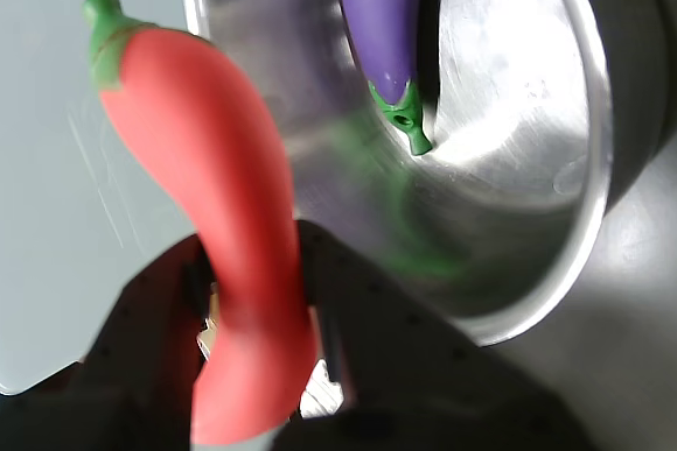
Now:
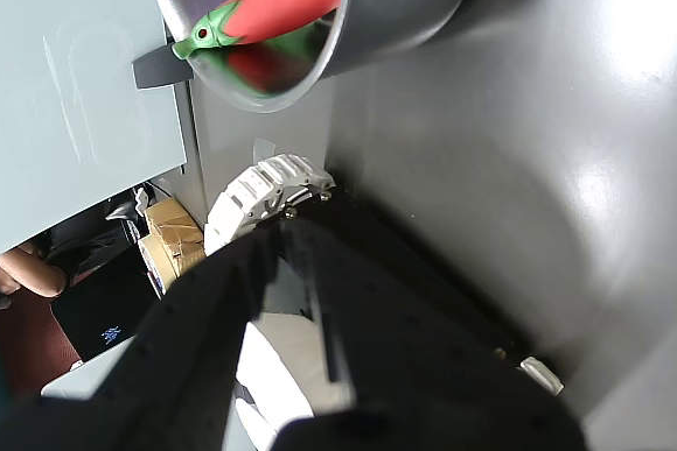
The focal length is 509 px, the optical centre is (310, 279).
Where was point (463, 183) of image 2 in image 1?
[592, 355]
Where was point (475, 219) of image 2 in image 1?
[599, 389]
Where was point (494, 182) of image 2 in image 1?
[626, 361]
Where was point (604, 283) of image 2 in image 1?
out of view
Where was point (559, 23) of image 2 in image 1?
out of view
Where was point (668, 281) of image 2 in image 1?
out of view
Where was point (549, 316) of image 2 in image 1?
out of view
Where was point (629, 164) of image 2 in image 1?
out of view
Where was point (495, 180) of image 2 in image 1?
[628, 359]
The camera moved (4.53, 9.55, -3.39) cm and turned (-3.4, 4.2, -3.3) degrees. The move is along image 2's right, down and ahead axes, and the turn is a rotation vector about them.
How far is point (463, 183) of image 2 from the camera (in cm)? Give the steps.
In image 1: (592, 355)
Lens distortion: too large to triangulate
Estimated depth ~ 29.3 cm
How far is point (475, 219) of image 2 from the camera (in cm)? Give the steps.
In image 1: (599, 389)
Lens distortion: too large to triangulate
Estimated depth ~ 29.8 cm
